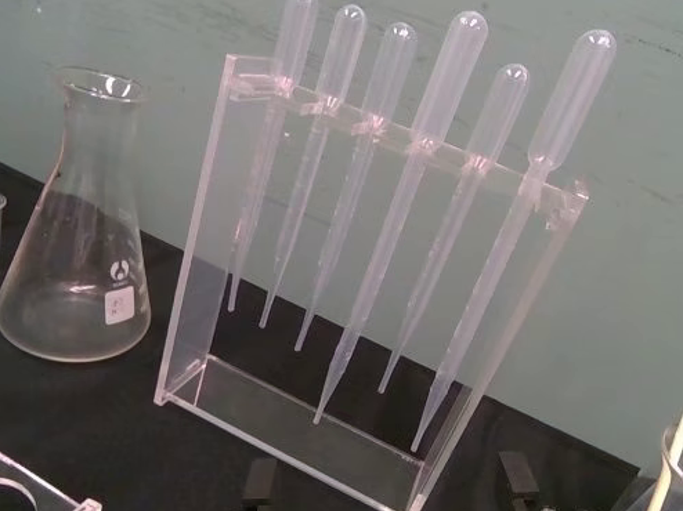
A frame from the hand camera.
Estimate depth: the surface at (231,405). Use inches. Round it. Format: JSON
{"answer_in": 13}
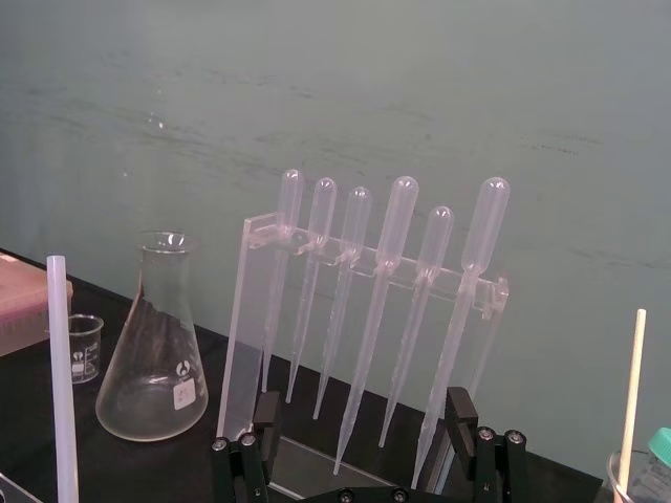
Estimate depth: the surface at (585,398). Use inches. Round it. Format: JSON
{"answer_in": 24}
